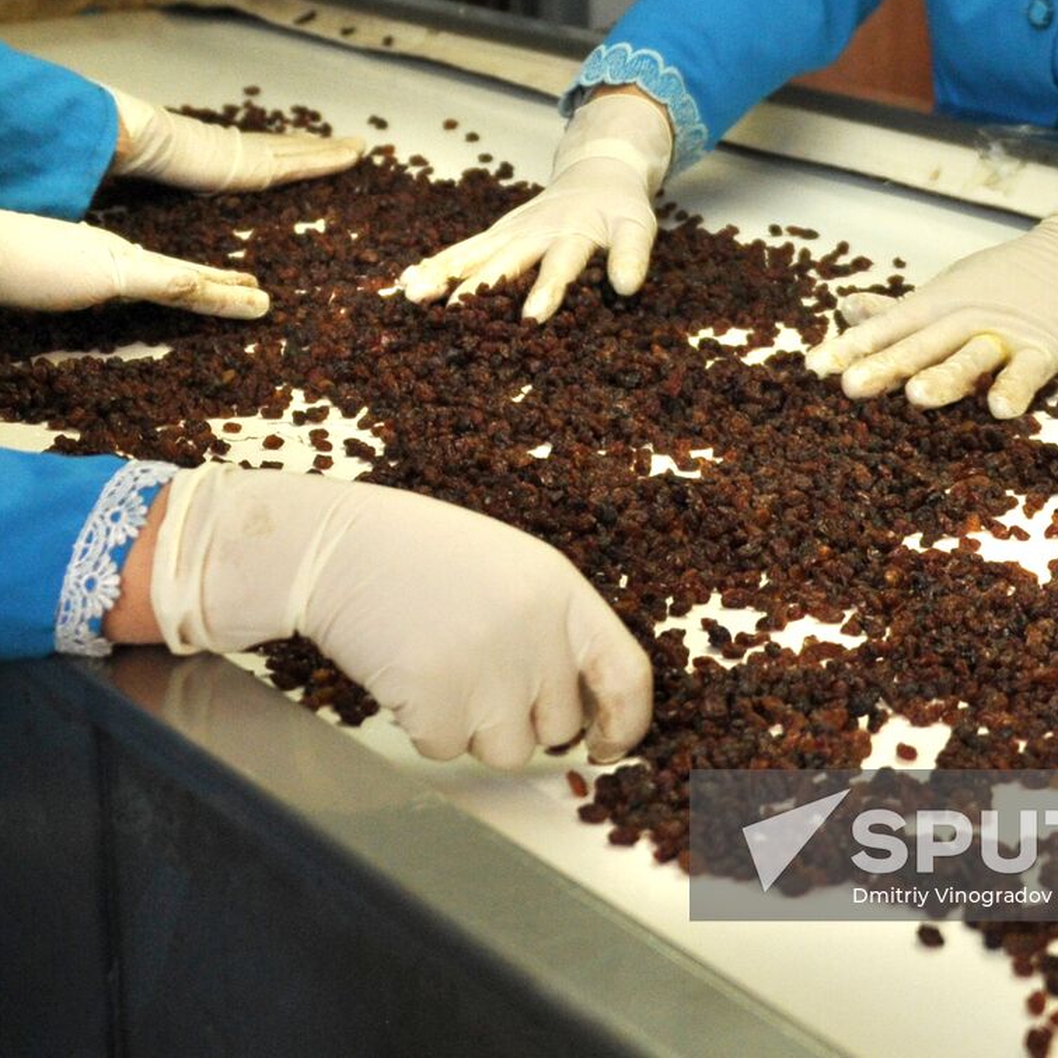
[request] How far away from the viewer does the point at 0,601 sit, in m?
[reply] 1.3
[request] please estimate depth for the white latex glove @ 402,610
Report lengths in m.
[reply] 1.3
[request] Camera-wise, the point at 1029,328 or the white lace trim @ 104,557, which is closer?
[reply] white lace trim @ 104,557
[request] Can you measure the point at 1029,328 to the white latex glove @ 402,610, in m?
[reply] 0.5
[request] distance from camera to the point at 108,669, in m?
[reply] 1.3
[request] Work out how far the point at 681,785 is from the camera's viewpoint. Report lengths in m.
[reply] 1.2
